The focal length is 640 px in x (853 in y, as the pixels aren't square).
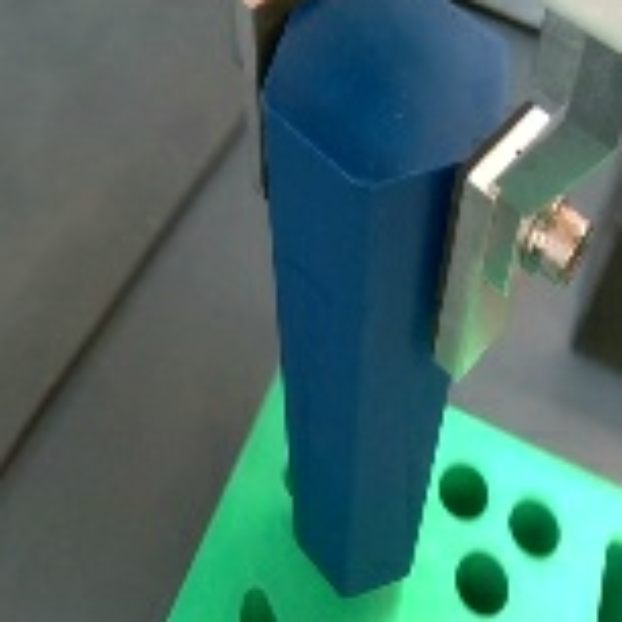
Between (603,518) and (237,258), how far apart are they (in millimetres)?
236

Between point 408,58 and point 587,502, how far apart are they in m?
0.20

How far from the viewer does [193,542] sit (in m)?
0.31

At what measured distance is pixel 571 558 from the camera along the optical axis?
0.25m

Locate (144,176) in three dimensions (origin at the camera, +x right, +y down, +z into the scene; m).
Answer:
(-0.103, -0.062, 0.404)

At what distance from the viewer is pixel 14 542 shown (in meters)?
0.30

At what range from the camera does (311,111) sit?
12.5cm

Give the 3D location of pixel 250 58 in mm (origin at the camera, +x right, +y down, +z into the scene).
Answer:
(-13, -41, 142)

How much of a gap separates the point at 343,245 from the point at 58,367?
266 millimetres

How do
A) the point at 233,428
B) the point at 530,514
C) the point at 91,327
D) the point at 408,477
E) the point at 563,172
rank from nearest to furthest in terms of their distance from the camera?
the point at 563,172, the point at 408,477, the point at 530,514, the point at 233,428, the point at 91,327

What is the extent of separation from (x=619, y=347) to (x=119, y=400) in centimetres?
27.8

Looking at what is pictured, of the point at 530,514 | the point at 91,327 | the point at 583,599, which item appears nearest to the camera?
the point at 583,599

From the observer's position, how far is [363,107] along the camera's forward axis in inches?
4.91

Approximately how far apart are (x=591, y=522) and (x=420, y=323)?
0.16 m

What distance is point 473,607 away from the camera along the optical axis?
27.6 centimetres

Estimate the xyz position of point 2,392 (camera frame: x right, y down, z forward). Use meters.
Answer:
(-0.156, 0.031, 0.324)

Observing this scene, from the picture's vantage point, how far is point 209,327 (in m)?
0.37

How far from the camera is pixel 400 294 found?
13.5cm

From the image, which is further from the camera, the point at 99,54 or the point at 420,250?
the point at 99,54

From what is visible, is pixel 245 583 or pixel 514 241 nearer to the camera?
pixel 514 241

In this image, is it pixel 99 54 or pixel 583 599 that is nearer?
pixel 583 599

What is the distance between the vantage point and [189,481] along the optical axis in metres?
0.32
